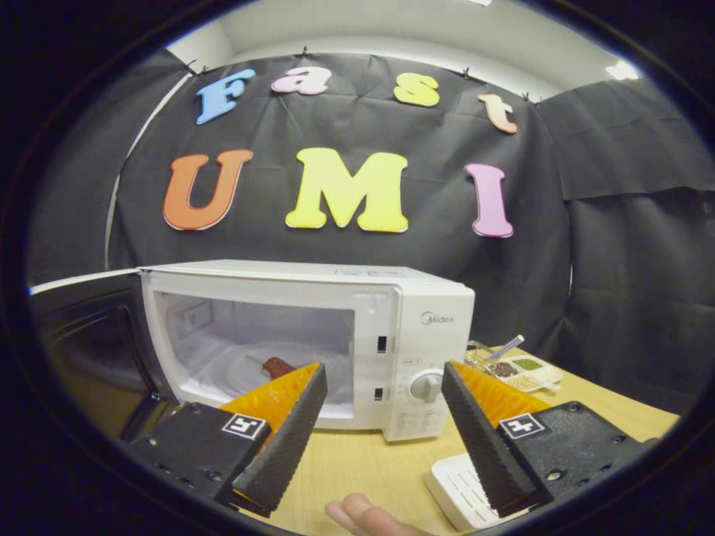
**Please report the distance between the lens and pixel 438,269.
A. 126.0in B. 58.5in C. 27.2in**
C.

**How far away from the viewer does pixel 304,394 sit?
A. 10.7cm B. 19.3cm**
A.

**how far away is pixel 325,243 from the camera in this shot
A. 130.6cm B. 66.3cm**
B.

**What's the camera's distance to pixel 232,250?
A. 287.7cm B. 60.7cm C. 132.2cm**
B.

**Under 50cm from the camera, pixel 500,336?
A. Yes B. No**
B.

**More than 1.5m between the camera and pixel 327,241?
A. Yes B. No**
B.

